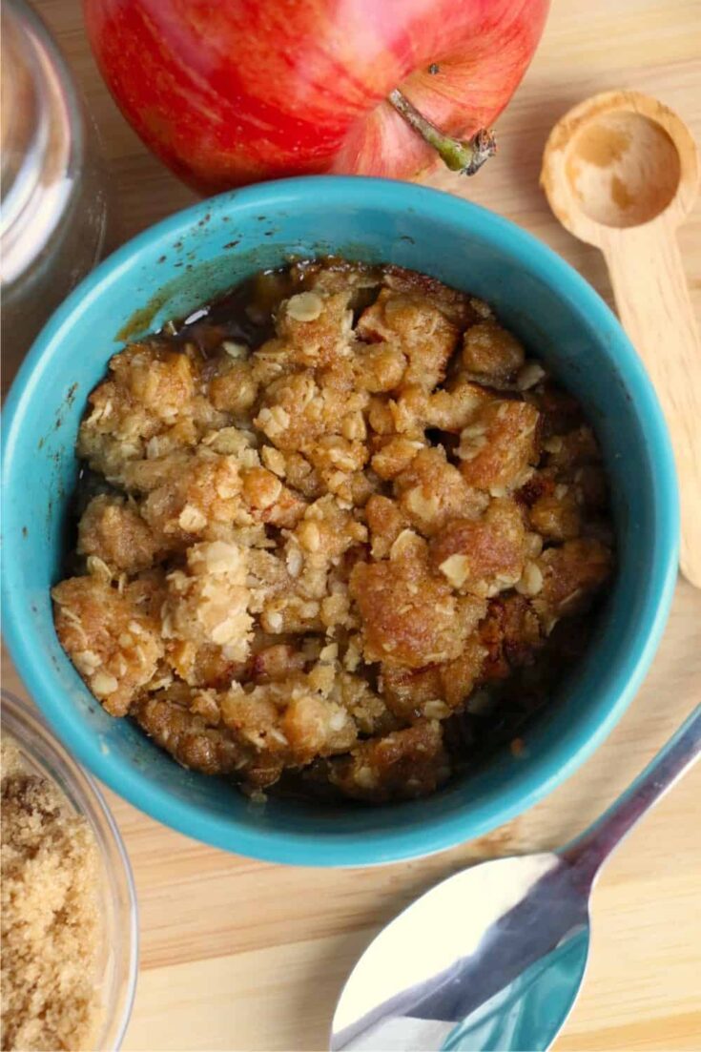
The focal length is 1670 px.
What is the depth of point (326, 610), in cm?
23.2
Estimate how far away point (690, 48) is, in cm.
26.0
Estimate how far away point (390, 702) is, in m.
0.23
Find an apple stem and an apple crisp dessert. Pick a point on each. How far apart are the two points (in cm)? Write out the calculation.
Apple stem: at (444, 142), depth ≈ 23.1 cm
Apple crisp dessert: at (331, 532), depth ≈ 23.1 cm
Offset in the image plane ≈ 5.6 cm
Depth offset = 23.1 − 23.1 = 0.0 cm
Total distance = √(offset in the image plane² + depth offset²) = √(5.6² + 0.0²) = 5.6 cm
